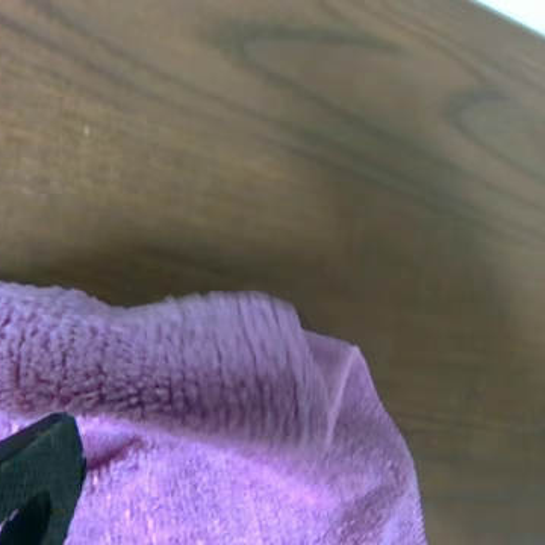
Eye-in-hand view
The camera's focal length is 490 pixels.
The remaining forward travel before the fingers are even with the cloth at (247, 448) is 2.2 in.
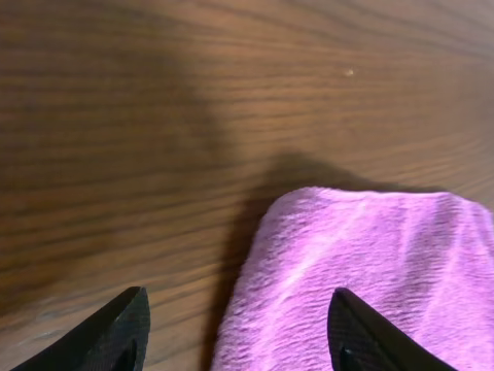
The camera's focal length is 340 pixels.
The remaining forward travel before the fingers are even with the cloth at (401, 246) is 4.1 in.
